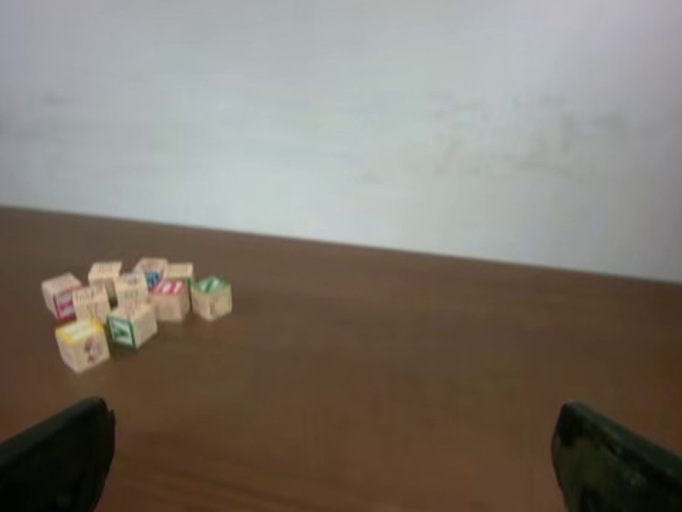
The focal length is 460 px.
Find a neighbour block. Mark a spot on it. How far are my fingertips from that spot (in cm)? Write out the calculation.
Where the fingertips would meet: at (330, 423), depth ≈ 9.5 cm
Neighbour block: at (81, 334), depth ≈ 38.9 cm
Ahead = object depth - fingertip depth = 38.9 - 9.5 = 29.4 cm
Right of the fingertips ≈ -21.1 cm
Down from the fingertips ≈ 3.4 cm
Straight-line distance = √(ahead² + right² + down²) = √(29.4² + (-21.1)² + 3.4²) = 36.3 cm
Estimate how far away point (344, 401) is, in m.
0.371
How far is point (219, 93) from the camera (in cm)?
60.0
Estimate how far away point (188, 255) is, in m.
0.605
